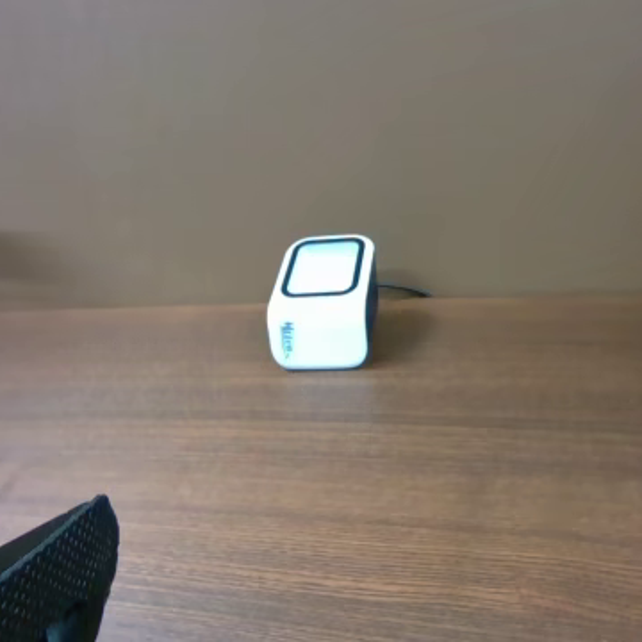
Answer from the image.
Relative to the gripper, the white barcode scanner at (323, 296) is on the left.
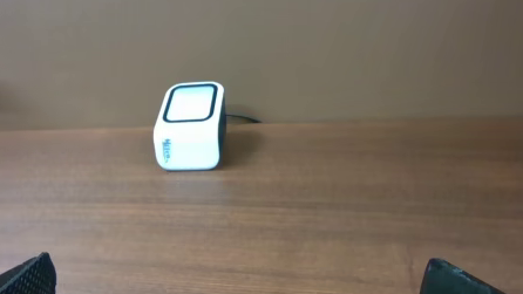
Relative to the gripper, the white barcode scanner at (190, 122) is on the left.
